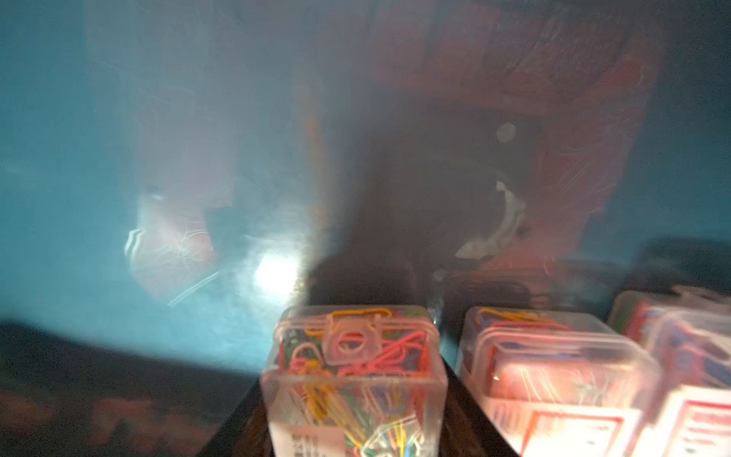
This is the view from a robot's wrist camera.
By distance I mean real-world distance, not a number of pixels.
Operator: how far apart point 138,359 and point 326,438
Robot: 10.6 cm
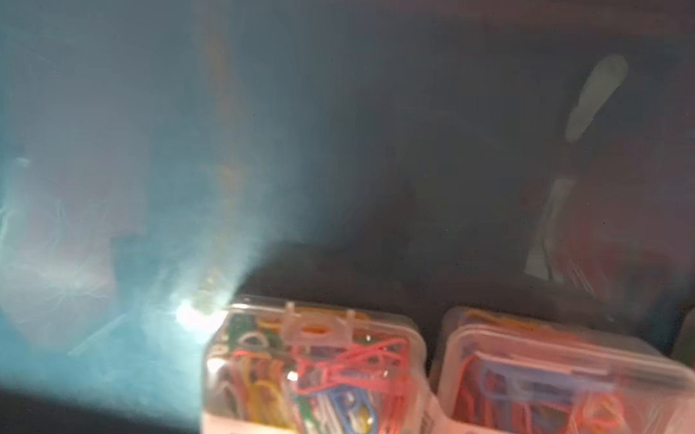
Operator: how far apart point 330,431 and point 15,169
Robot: 11.0 cm
